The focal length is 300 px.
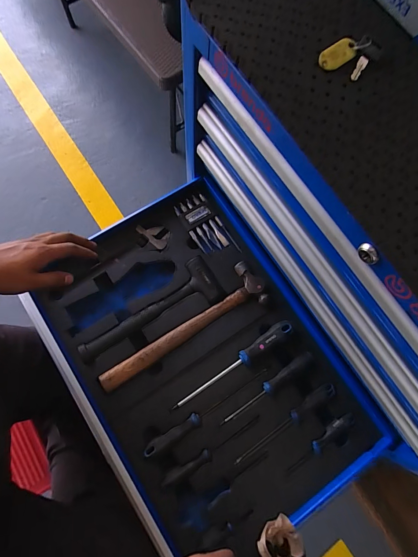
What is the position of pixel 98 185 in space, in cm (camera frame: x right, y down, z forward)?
(-47.9, -40.2, 131.4)

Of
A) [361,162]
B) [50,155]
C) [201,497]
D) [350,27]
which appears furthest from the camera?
[50,155]

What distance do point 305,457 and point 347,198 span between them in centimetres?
44.2

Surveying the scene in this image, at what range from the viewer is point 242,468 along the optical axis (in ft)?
1.644

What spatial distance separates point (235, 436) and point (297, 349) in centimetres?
18.2

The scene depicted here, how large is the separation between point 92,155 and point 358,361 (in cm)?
133.9

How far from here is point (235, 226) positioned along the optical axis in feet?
1.920

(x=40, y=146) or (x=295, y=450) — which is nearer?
(x=295, y=450)

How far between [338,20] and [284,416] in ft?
1.797

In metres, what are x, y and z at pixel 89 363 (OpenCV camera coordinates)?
(-0.205, 0.146, 0.522)

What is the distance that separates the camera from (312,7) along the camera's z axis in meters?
0.320

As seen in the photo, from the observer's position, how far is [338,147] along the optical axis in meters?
0.281

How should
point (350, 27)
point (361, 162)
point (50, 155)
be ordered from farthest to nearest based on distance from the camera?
1. point (50, 155)
2. point (350, 27)
3. point (361, 162)

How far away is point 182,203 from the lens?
2.009 ft

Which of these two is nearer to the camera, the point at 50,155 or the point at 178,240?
the point at 178,240

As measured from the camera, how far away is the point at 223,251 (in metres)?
0.586

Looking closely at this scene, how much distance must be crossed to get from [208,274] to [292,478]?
0.371 meters

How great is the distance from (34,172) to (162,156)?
559mm

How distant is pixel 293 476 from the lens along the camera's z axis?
49.8 cm

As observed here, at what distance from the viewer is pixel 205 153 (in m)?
0.521

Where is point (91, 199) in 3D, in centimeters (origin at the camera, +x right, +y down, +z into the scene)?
(-50.5, -34.2, 130.4)

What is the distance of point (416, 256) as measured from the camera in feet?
0.840

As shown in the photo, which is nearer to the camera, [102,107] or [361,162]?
[361,162]
